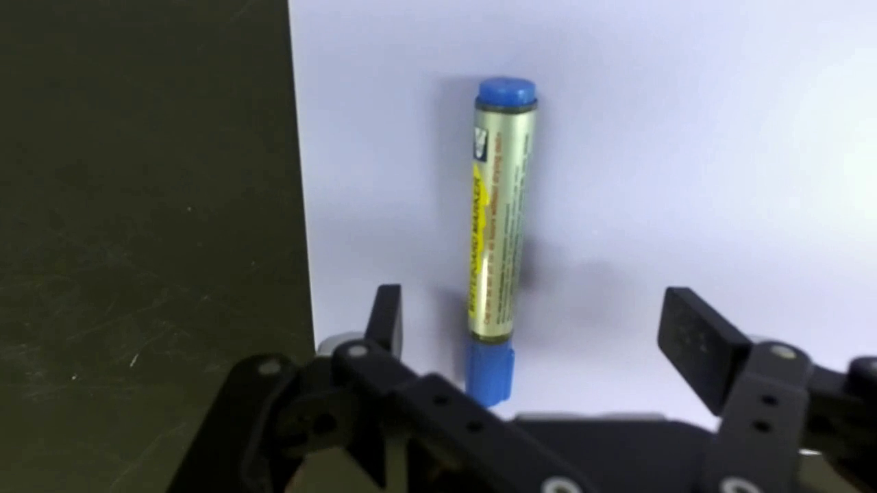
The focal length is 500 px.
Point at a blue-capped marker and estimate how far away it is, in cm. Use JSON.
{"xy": [502, 219], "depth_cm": 17.2}
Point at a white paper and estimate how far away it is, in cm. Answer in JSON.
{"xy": [616, 171], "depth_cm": 17.9}
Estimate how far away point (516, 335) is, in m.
0.216
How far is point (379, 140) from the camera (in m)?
0.171
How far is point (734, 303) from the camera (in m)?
0.210
